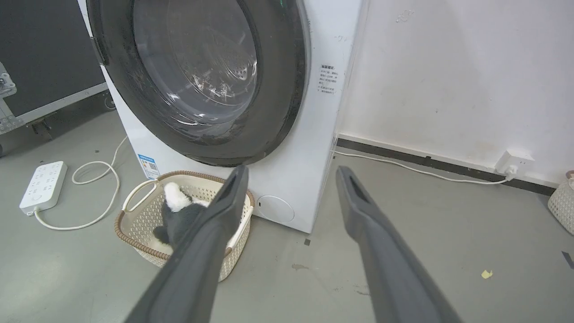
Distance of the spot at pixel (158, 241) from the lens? 60.1 cm.
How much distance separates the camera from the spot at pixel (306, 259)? 60.9 cm.
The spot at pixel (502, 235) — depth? 69.3 cm.
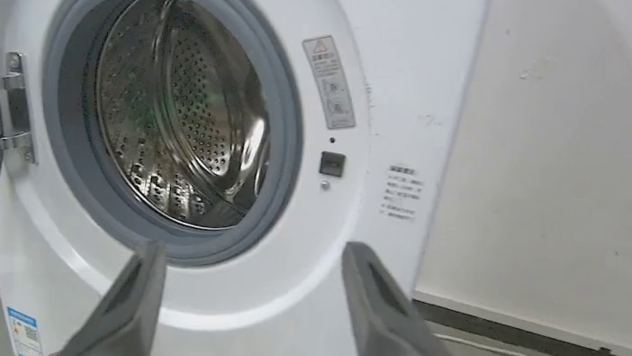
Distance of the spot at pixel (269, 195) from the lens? 44.8 cm.
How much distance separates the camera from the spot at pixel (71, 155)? 52.5 cm.
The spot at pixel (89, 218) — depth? 54.4 cm.
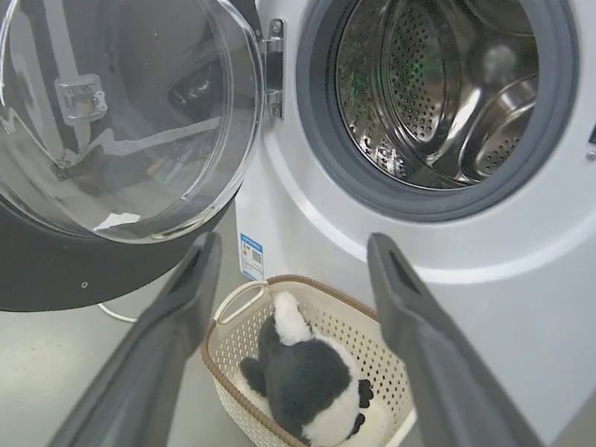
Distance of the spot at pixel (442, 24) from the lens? 69.2 cm.
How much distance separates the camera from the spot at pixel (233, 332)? 59.0 cm.
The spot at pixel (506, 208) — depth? 40.7 cm.
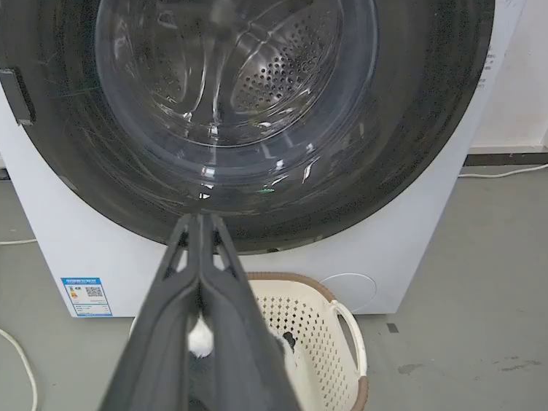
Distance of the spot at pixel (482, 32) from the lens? 35.3 cm.
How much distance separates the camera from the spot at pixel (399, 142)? 41.9 cm.
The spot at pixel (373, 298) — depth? 65.7 cm.
